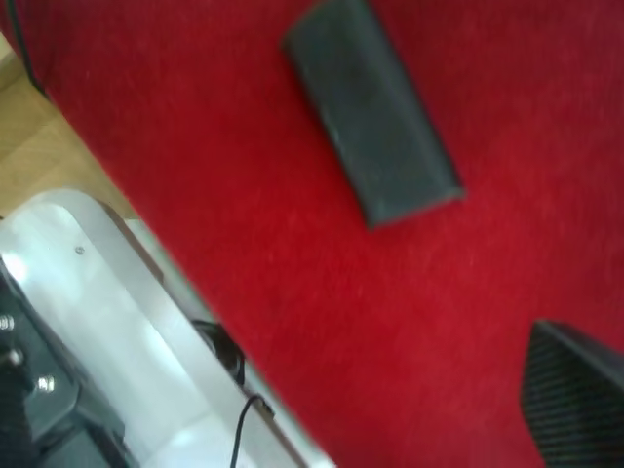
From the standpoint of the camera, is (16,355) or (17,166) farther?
(17,166)

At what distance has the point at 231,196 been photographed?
0.443 m

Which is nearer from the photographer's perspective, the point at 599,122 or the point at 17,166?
the point at 599,122

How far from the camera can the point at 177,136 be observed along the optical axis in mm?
456

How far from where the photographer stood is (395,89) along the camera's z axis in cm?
39.5

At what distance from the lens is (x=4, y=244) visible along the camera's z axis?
668 mm

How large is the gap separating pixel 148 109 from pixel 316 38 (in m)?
0.142

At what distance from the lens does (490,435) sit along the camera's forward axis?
390 mm

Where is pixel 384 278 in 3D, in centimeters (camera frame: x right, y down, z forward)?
(4.6, 2.3, 41.6)

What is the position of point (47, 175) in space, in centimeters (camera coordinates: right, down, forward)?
(-54.8, -14.2, 122.0)

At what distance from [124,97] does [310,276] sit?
0.203 m

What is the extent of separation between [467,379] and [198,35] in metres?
0.323

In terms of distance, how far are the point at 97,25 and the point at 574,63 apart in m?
0.363

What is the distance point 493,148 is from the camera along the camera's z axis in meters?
0.419

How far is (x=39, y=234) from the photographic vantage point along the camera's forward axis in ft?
2.181

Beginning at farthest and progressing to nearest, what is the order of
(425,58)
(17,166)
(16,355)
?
(17,166) → (425,58) → (16,355)

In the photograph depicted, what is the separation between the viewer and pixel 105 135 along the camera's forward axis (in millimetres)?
464

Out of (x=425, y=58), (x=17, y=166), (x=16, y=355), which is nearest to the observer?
(x=16, y=355)

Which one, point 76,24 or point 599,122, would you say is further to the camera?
point 76,24

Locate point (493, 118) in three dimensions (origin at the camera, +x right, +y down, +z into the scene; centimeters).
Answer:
(12.3, -9.0, 42.2)

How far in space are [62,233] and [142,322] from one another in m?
0.139

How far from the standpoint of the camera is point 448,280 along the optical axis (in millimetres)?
409

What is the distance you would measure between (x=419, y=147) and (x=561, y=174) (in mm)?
102
